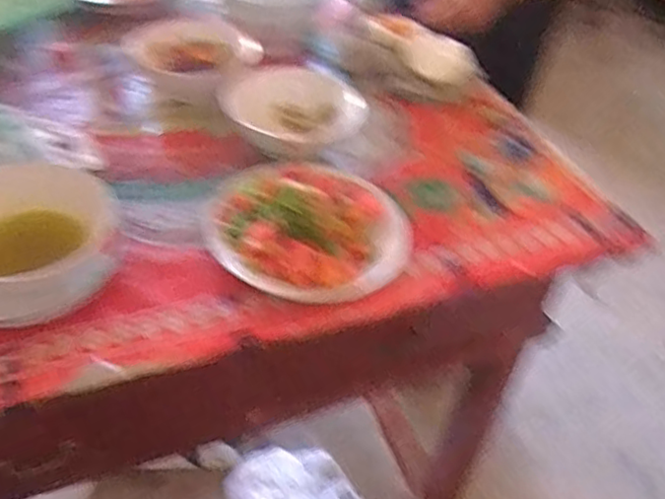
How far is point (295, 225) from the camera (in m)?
0.637
